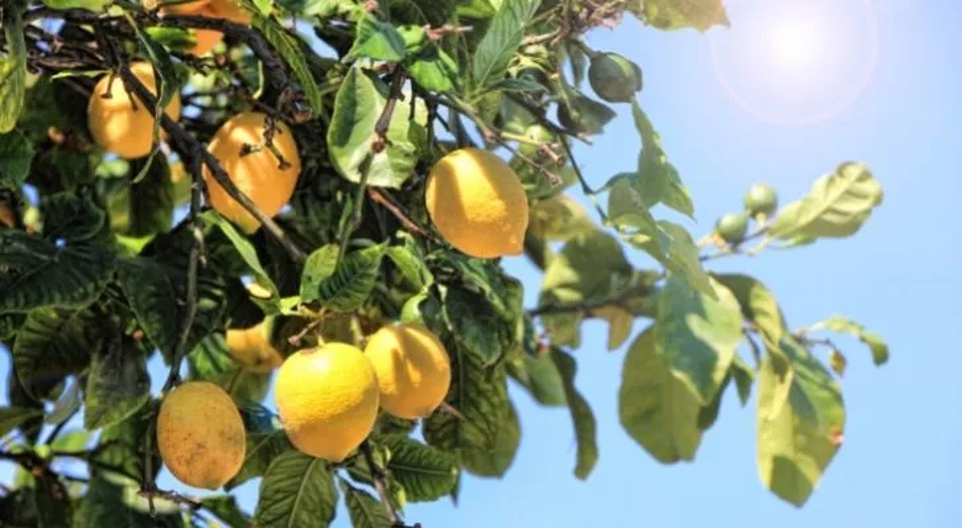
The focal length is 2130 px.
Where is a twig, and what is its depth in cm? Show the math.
Pixel: (379, 482)
Opposite edges: (364, 441), (395, 526)
Size in the image = sqrt((395 - 364)^2 + (526 - 441)^2) = 90 px
Actual size: about 5.4 cm
Distance = focal length * actual size / size in the image = 2130 * 5.4 / 90 = 127.8 cm
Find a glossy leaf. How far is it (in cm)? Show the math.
Pixel: (797, 423)
Opposite edges: (796, 504), (798, 343)
Size in the image = sqrt((798 - 796)^2 + (504 - 343)^2) = 161 px
Actual size: about 12.5 cm
Distance = focal length * actual size / size in the image = 2130 * 12.5 / 161 = 165.4 cm
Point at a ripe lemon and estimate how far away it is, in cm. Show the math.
Pixel: (253, 168)
Opposite edges: (250, 231), (255, 112)
Size in the image = sqrt((255 - 250)^2 + (231 - 112)^2) = 119 px
Actual size: about 7.3 cm
Distance = focal length * actual size / size in the image = 2130 * 7.3 / 119 = 130.7 cm
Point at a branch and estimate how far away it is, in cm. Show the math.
Pixel: (212, 164)
Opposite edges: (120, 69), (303, 260)
Size in the image = sqrt((303 - 120)^2 + (260 - 69)^2) = 265 px
Actual size: about 16.1 cm
Distance = focal length * actual size / size in the image = 2130 * 16.1 / 265 = 129.4 cm
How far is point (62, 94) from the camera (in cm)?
152.9
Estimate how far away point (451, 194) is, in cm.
119.9
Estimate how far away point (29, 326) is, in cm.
138.8
